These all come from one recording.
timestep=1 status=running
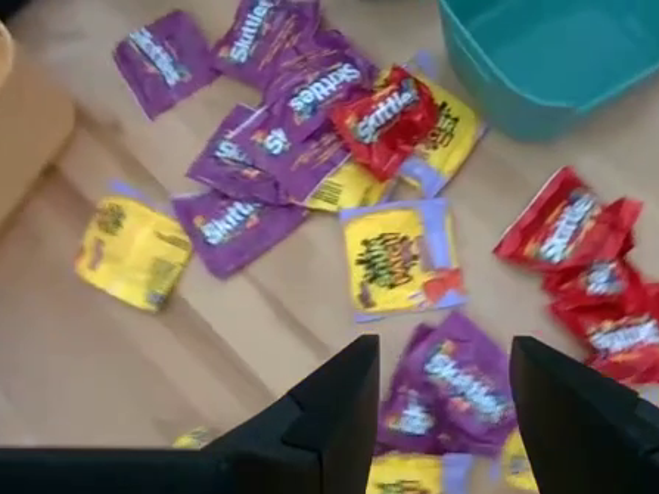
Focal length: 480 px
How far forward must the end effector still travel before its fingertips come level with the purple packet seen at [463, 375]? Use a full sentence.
Only counting the approach direction, the purple packet seen at [463, 375] is forward of the fingertip plane by 16.8 centimetres.

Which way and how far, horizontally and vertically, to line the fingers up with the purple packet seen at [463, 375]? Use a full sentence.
The planar move that aligns the end effector with the purple packet seen at [463, 375] is 3.0 centimetres to the right and 11.6 centimetres down.

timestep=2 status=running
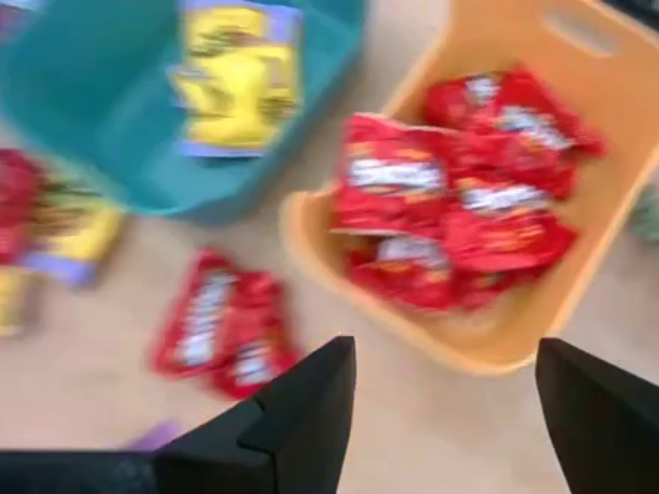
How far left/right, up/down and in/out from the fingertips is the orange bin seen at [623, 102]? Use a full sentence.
In gripper coordinates, the offset from the fingertips to the orange bin seen at [623, 102] is 12.4 centimetres to the right, 4.9 centimetres up and 20.8 centimetres forward.

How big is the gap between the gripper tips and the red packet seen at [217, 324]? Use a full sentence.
The straight-line distance between the gripper tips and the red packet seen at [217, 324] is 20.8 centimetres.

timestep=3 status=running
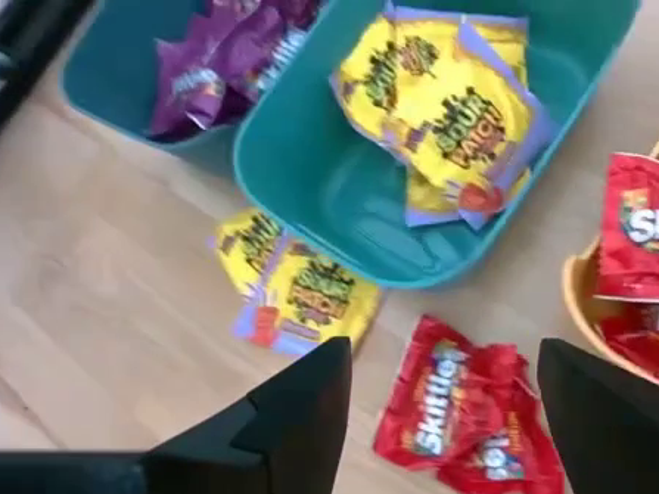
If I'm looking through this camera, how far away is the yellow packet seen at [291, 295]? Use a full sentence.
The distance from the camera to the yellow packet seen at [291, 295] is 29.8 centimetres.

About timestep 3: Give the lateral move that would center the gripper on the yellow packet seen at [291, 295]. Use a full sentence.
Measured left/right from the fingertips, the yellow packet seen at [291, 295] sits 7.9 centimetres to the left.

